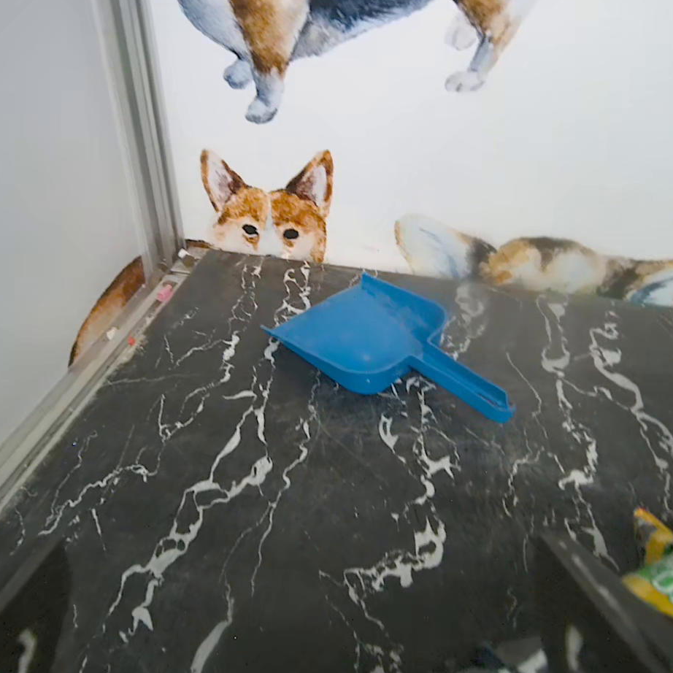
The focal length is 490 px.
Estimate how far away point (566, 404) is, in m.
0.346
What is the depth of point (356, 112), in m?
0.452
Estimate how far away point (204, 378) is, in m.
0.372
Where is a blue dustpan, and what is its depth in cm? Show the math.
Pixel: (364, 336)
Edge pixels: (307, 310), (506, 394)
Size in the image = sqrt((506 - 307)^2 + (394 - 310)^2) = 216 px
Physical size: about 17.4 cm
Depth = focal length * physical size / size in the image = 490 * 17.4 / 216 = 39.5 cm
